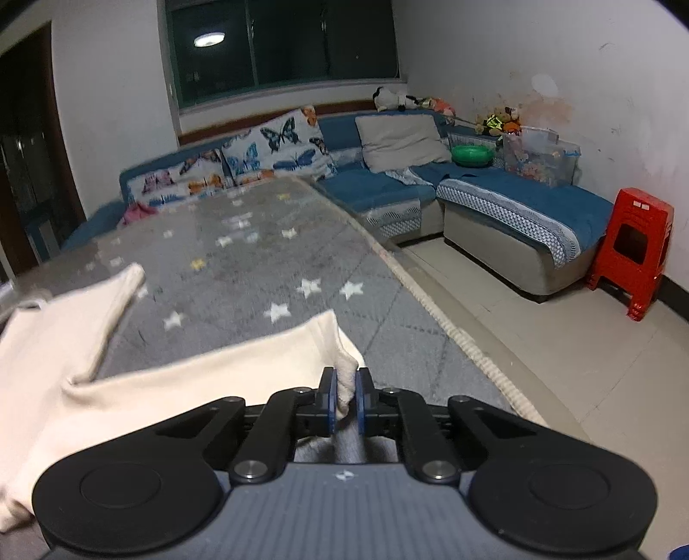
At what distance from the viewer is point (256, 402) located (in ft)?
0.574

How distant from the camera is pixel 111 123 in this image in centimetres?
139.2

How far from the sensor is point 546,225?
105.8cm

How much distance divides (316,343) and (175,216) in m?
0.490

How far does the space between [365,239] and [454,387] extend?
0.678ft

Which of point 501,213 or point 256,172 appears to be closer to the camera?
point 501,213

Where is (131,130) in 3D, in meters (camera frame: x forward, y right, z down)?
(1.489, -1.353, -1.069)

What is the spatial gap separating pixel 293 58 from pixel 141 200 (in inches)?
71.64

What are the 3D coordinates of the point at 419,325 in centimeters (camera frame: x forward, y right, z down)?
(22.3, 5.3, 1.9)

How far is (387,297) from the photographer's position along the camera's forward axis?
254 millimetres

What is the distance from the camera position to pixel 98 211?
4.497ft

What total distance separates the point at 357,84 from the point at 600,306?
2500mm

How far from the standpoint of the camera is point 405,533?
0.040 meters

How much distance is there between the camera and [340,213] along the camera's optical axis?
1.369ft

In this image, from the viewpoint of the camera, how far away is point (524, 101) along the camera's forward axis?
1.509 metres

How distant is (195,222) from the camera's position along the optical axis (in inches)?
18.92

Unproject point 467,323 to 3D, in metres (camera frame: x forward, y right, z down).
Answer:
(0.221, 0.089, 0.018)

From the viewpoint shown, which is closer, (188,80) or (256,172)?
(256,172)

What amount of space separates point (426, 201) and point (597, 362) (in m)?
1.128

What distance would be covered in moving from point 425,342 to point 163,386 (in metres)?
0.181

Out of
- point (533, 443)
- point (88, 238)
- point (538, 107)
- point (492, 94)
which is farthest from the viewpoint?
point (492, 94)

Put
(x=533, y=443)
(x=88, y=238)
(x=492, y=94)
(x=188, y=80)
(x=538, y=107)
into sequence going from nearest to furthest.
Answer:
(x=533, y=443), (x=88, y=238), (x=538, y=107), (x=492, y=94), (x=188, y=80)

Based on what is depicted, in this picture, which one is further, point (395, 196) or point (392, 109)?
point (392, 109)
